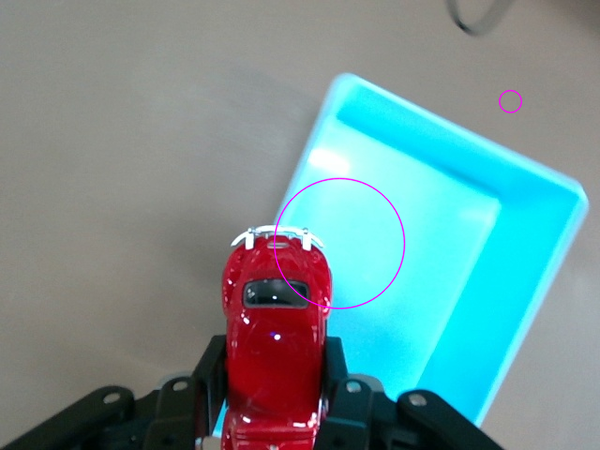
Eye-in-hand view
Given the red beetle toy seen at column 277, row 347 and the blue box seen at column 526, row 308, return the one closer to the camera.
the red beetle toy
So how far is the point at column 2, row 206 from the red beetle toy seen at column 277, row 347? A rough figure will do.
about 379 mm
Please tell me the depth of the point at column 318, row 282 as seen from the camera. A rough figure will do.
about 139 mm
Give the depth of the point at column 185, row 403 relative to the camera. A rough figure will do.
about 108 mm
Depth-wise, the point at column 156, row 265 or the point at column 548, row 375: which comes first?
the point at column 156, row 265
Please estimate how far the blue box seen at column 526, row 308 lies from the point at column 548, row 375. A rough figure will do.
about 181 mm
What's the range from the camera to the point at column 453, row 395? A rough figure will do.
about 366 mm
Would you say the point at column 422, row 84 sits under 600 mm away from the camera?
yep
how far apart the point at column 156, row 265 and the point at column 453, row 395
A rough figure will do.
about 334 mm
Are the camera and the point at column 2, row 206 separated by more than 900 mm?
nope
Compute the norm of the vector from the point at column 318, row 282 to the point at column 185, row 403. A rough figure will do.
about 61 mm
